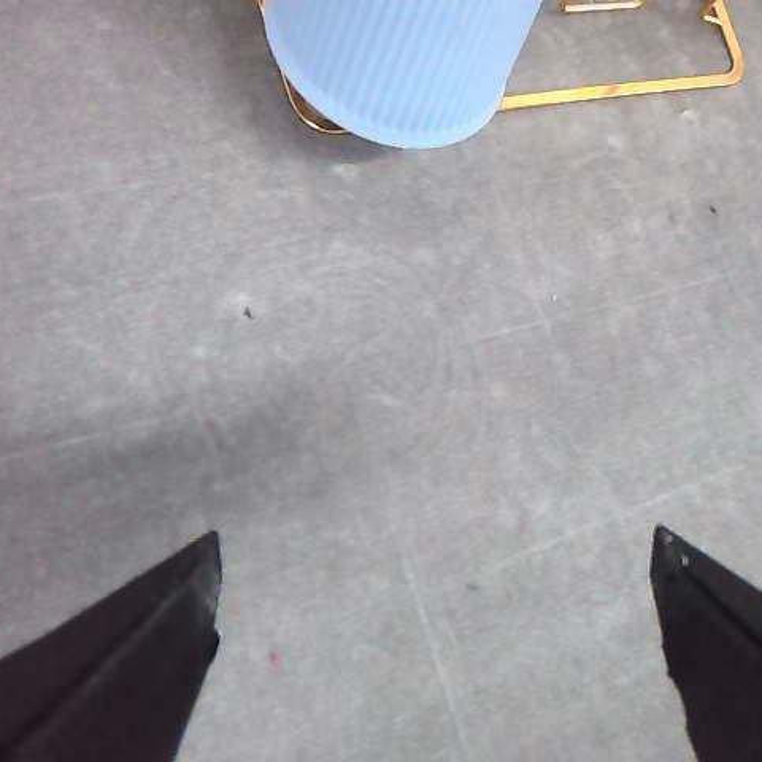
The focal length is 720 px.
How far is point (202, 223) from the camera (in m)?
0.254
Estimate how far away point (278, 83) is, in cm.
27.8
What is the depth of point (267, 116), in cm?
27.2
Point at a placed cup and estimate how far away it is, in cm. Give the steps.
Pixel: (392, 62)
Edge pixels: (281, 74), (510, 74)
Size in pixels = 510 - 281 = 229 px
True size: about 7.3 cm
Depth = focal length * true size / size in pixels = 720 * 7.3 / 229 = 23.0 cm
